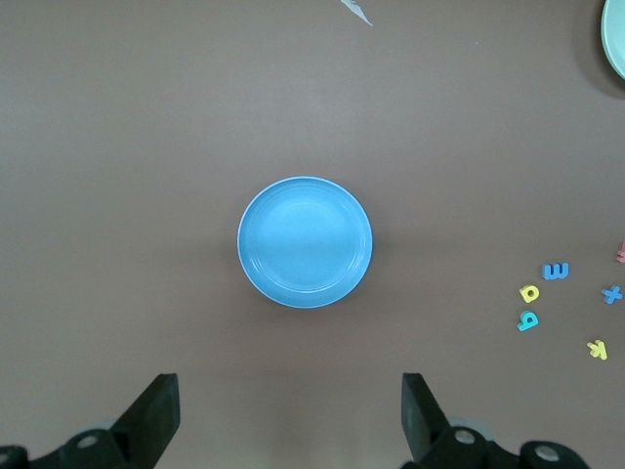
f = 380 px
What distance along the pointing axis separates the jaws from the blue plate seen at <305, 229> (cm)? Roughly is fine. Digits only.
41
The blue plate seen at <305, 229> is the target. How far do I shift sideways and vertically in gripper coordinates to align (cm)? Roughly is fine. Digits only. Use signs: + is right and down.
[-1, -4]
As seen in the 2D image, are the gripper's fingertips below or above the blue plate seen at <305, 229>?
below
